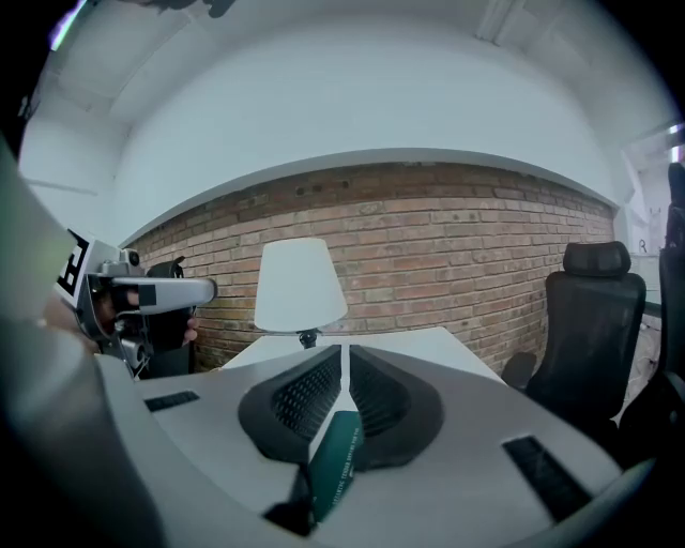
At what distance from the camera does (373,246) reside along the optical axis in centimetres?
61.6

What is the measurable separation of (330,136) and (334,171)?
0.153 metres

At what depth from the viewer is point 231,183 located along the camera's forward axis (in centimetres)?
53.3

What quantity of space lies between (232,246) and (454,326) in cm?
106.7

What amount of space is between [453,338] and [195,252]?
127.2cm

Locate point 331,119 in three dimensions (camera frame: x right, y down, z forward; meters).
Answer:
(-0.048, -0.548, 0.461)

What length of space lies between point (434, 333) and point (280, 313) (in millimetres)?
565

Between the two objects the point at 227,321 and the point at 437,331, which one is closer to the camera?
the point at 437,331

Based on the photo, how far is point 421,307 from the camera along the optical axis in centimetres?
61.3

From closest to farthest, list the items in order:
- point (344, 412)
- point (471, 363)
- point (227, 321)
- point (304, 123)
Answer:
1. point (344, 412)
2. point (471, 363)
3. point (304, 123)
4. point (227, 321)

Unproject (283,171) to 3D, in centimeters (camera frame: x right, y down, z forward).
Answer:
(-23.3, -37.5, 53.9)

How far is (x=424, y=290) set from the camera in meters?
0.608

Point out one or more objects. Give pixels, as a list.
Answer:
- packet (336, 462)

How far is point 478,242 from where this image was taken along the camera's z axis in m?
0.570

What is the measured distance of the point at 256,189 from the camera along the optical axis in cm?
64.5

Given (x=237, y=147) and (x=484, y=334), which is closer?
(x=237, y=147)

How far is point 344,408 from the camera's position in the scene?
11.19 inches

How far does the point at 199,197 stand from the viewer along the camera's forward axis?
560 mm
